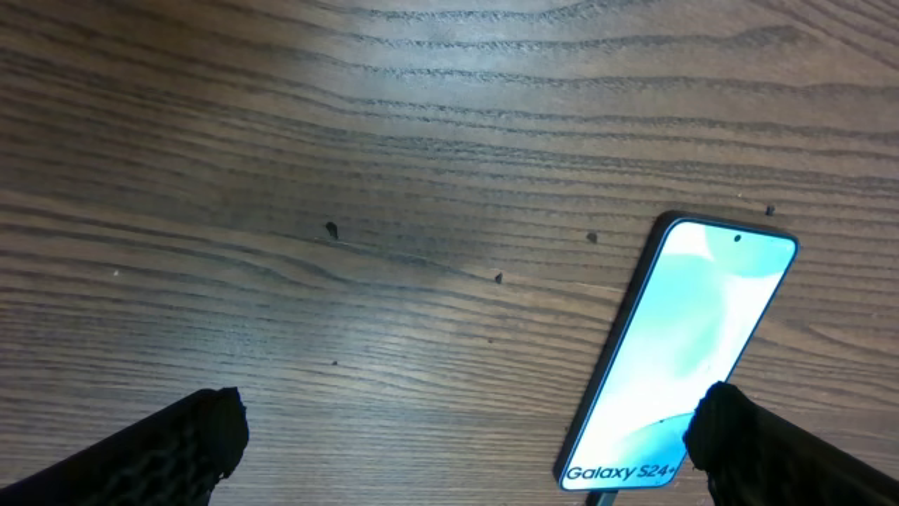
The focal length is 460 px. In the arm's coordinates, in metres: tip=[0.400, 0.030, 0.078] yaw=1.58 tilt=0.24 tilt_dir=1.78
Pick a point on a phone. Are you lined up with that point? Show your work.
Phone: pixel (717, 262)
Going straight down, the gripper lands at: (394, 254)
Error right in the picture ≈ 0.141 m
Error up in the picture ≈ -0.012 m
Picture right, in the arm's axes = (cos(yaw), sin(yaw)) = (cos(1.58), sin(1.58)) = (-0.009, 1.000)
Picture up, in the arm's axes = (-sin(yaw), cos(yaw)) = (-1.000, -0.009)
Move = error right × picture right + error up × picture up = 0.141 × (-0.009, 1.000) + (-0.012) × (-1.000, -0.009) = (0.011, 0.141) m
New position = tip + move = (0.400, 0.030) + (0.011, 0.141) = (0.411, 0.171) m
Length of the move = √(0.011² + 0.141²) = 0.141 m
Lined up (within 0.02 m)? 0.141 ≥ 0.02, so no
